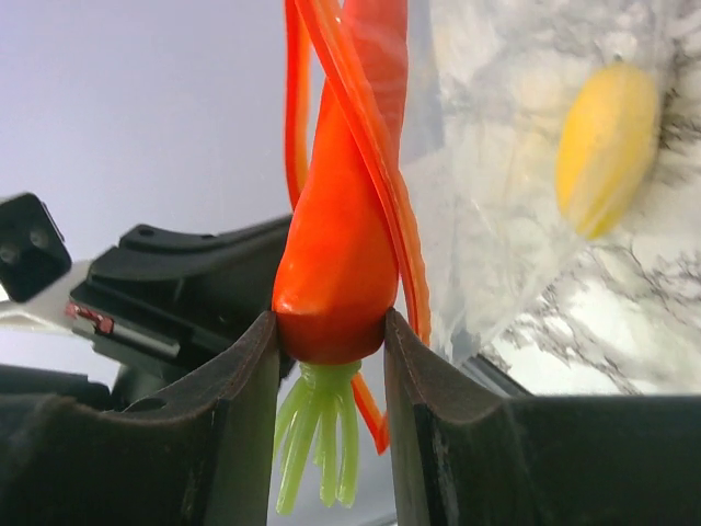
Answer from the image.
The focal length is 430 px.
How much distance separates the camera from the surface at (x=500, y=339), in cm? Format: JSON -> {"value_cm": 56.8}
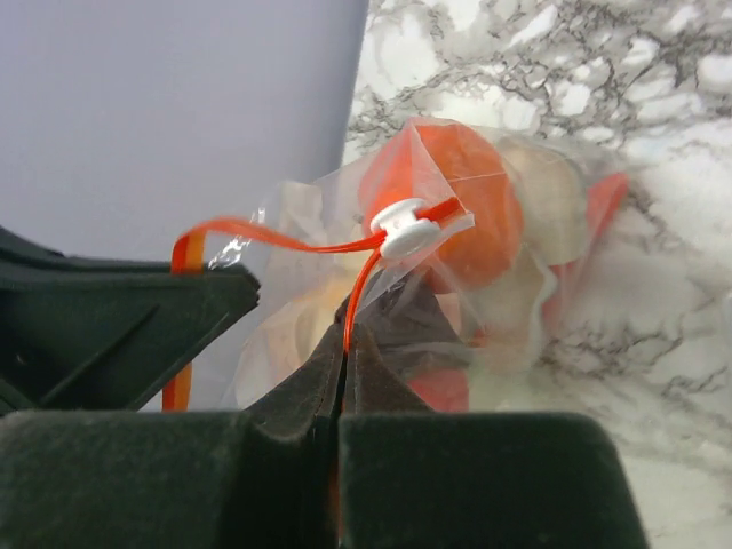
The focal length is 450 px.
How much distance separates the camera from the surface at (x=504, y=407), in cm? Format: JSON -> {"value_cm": 33.5}
